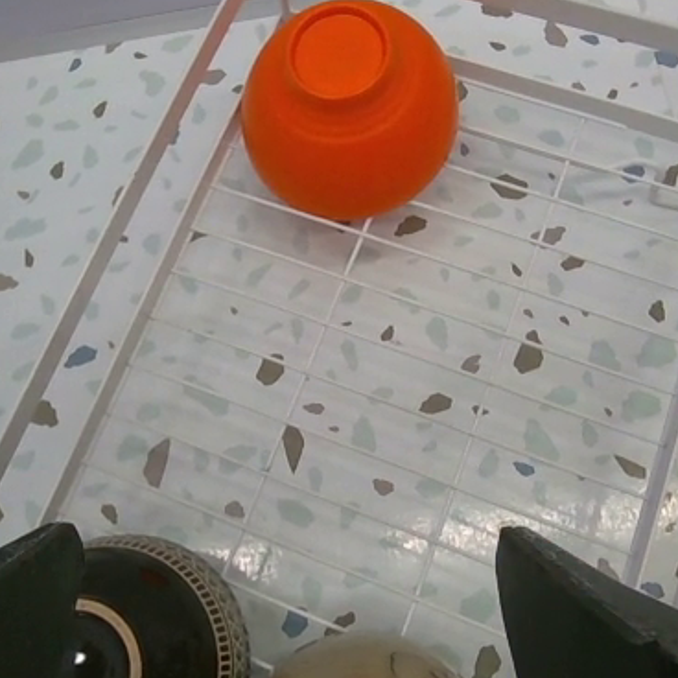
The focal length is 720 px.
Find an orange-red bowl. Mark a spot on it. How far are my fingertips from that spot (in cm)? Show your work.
Where the fingertips would meet: at (286, 543), depth ~ 14.8 cm
Orange-red bowl: at (349, 104), depth ~ 31.8 cm
Forward = object depth - fingertip depth = 31.8 - 14.8 = 17.0 cm
Right of the fingertips ~ 1.8 cm
Down from the fingertips ~ -16.7 cm
Straight-line distance = sqrt(forward**2 + right**2 + down**2) = sqrt(17.0**2 + 1.8**2 + (-16.7)**2) = 23.9 cm
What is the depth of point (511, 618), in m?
0.138
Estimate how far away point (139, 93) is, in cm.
45.1
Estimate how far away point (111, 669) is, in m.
0.257
